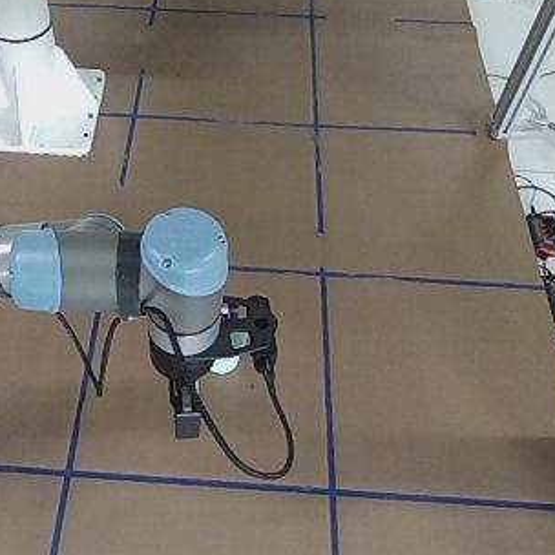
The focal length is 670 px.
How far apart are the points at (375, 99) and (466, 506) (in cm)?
91.0
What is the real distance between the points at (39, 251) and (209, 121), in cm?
95.4
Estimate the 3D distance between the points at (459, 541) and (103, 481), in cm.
52.5
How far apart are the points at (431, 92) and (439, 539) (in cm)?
99.5
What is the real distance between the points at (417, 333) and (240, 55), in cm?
82.4
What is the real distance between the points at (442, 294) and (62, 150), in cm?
80.6
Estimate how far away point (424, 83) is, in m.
1.55
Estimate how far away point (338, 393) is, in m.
1.10
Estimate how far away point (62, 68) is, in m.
1.38
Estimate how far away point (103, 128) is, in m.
1.45
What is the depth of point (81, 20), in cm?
168.7
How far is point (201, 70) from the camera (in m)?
1.57
